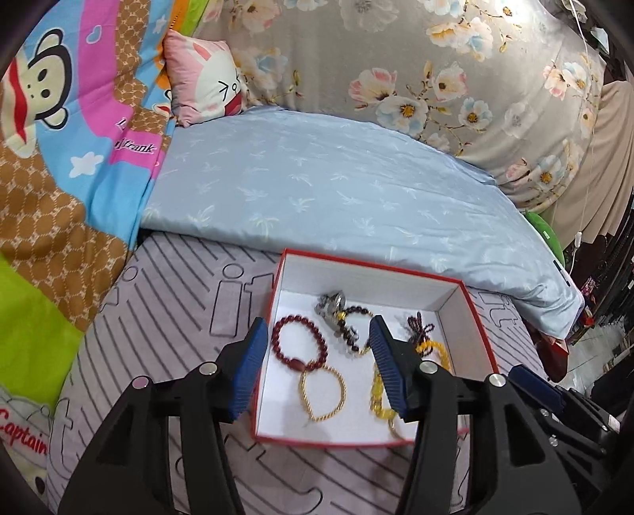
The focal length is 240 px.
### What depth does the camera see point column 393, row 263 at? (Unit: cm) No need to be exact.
I'd estimate 32 cm.

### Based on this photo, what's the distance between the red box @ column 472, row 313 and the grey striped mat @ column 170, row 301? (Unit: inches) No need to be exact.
My estimate is 14 in.

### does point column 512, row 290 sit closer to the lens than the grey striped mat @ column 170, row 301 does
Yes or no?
no

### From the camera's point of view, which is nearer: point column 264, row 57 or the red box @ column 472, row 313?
Going with the red box @ column 472, row 313.

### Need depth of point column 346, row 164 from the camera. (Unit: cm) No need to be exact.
That's 56 cm.

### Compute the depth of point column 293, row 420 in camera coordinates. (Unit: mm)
Roughly 178 mm from the viewpoint.

